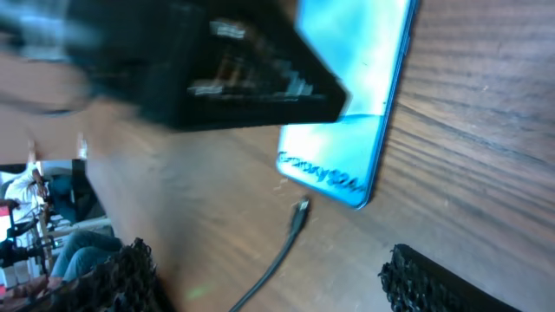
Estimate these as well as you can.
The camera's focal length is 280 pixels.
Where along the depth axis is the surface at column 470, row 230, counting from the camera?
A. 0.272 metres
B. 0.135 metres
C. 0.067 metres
B
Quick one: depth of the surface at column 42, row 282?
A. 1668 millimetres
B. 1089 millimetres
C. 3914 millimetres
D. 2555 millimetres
A
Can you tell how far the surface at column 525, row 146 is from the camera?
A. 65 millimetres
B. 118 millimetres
B
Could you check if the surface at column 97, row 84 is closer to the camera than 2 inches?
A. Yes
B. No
B
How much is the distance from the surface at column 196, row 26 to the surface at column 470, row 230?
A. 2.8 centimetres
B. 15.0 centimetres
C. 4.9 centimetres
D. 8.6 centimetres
B
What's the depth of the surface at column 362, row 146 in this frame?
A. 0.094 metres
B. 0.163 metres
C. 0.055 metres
B
